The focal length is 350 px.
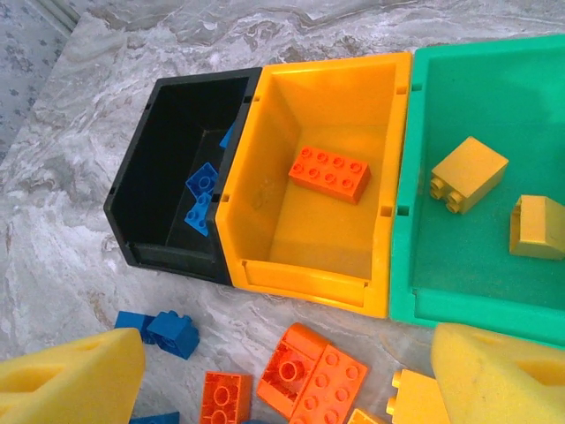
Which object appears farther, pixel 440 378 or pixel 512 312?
pixel 512 312

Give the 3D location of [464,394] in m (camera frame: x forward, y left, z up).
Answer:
(0.079, -0.042, -0.042)

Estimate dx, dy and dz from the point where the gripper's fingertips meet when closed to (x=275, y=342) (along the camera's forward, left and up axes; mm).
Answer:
(185, 7, -70)

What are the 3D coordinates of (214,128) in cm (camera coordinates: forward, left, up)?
(38.8, 7.7, 9.4)

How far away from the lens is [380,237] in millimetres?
200

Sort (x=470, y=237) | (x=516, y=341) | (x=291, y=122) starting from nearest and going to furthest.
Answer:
(x=516, y=341) < (x=470, y=237) < (x=291, y=122)

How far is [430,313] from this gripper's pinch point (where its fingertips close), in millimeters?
149

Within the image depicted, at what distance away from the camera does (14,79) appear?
1.975ft

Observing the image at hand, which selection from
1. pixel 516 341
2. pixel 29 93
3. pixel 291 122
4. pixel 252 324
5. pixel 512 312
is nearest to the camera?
pixel 516 341

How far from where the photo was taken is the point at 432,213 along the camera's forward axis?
0.875 feet

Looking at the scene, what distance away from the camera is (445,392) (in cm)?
8.8

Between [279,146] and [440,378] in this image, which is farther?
[279,146]

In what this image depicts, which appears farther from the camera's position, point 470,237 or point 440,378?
point 470,237

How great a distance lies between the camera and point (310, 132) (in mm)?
338

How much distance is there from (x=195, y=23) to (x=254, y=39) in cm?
12.4

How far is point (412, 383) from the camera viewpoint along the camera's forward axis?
206mm

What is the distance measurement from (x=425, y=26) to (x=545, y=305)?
27.6 centimetres

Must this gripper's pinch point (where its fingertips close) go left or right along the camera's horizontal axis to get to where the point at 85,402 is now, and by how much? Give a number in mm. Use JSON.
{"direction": "left", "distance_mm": 41}

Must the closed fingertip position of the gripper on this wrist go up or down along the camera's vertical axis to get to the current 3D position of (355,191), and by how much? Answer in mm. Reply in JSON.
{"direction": "up", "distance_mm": 53}

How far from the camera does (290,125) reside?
32.0cm

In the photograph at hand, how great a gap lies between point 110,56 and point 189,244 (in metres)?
0.40

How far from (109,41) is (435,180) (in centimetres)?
58.2

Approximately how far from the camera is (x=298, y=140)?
0.34m

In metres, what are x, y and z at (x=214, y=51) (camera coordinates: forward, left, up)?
(0.455, 0.092, 0.213)

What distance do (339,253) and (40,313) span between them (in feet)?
1.16

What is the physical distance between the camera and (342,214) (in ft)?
0.97

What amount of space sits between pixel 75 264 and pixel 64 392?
394 millimetres
